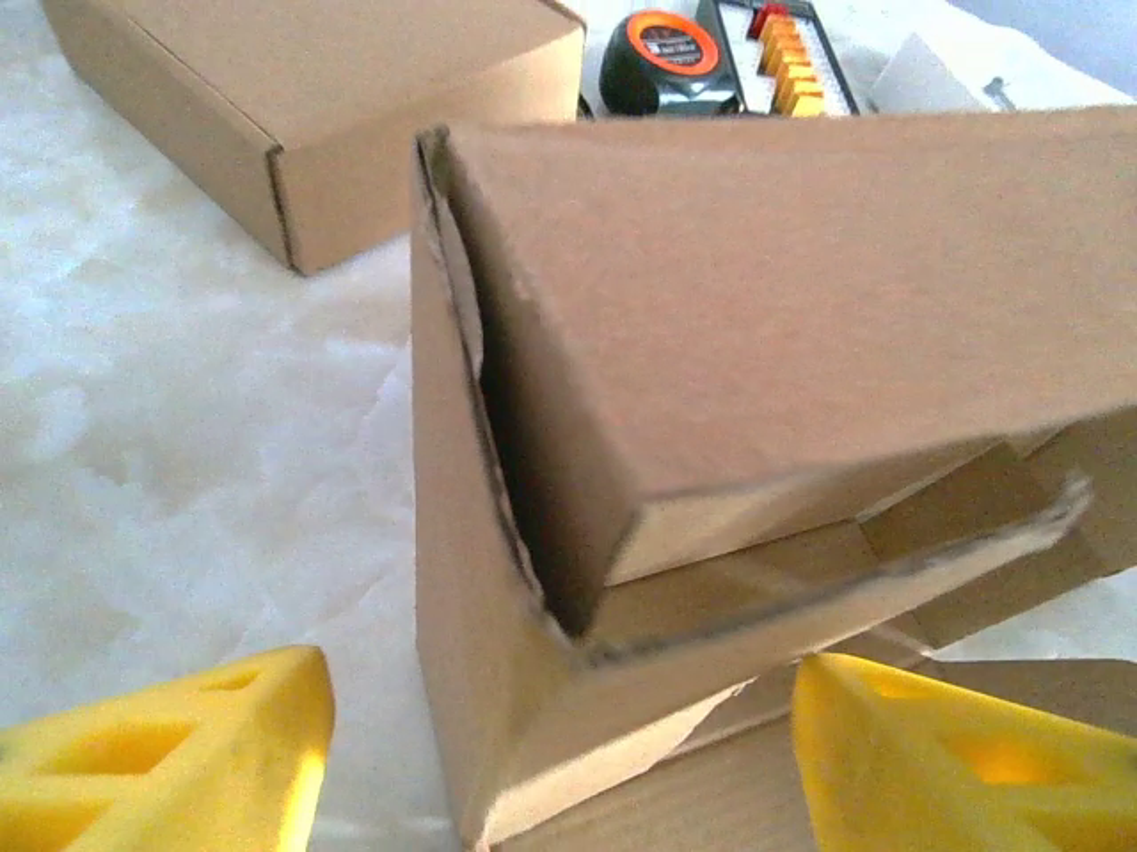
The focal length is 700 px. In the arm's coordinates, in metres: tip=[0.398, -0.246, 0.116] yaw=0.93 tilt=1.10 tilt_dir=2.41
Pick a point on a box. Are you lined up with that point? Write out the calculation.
Box: at (290, 105)
Going straight down, the gripper lands at: (562, 686)
Error right in the picture ≈ -0.082 m
Error up in the picture ≈ 0.188 m
Picture right, in the arm's axes = (cos(yaw), sin(yaw)) = (cos(0.93), sin(0.93)) = (0.598, 0.802)
Picture up, in the arm's axes = (-sin(yaw), cos(yaw)) = (-0.802, 0.598)
Move = error right × picture right + error up × picture up = -0.082 × (0.598, 0.802) + 0.188 × (-0.802, 0.598) = (-0.200, 0.047) m
Target = tip + move = (0.398, -0.246) + (-0.200, 0.047) = (0.198, -0.199) m
Length of the move = √((-0.200)² + 0.047²) = 0.205 m
Lined up (within 0.02 m)? 0.205 ≥ 0.02, so no
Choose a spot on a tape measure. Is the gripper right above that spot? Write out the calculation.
Tape measure: at (665, 66)
Going straight down, the gripper lands at: (562, 686)
Error right in the picture ≈ 0.055 m
Error up in the picture ≈ 0.286 m
Picture right, in the arm's axes = (cos(yaw), sin(yaw)) = (cos(0.93), sin(0.93)) = (0.598, 0.802)
Picture up, in the arm's axes = (-sin(yaw), cos(yaw)) = (-0.802, 0.598)
Move = error right × picture right + error up × picture up = 0.055 × (0.598, 0.802) + 0.286 × (-0.802, 0.598) = (-0.196, 0.215) m
Target = tip + move = (0.398, -0.246) + (-0.196, 0.215) = (0.202, -0.031) m
Length of the move = √((-0.196)² + 0.215²) = 0.291 m
Lined up (within 0.02 m)? 0.291 ≥ 0.02, so no
